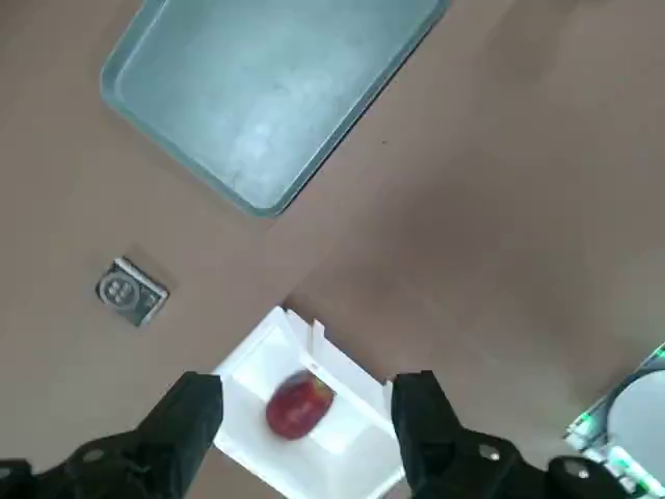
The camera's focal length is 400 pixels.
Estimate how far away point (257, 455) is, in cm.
46.8
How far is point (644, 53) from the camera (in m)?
0.455
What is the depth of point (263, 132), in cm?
46.8
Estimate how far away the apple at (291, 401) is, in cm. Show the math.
Physical span ≈ 6.5 cm
Edges: (277, 388), (316, 423)
Span in the image = √((316 - 277)² + (423 - 388)²) = 52 px
Distance = focal length × physical span / span in the image = 400 × 6.5 / 52 = 50.0 cm
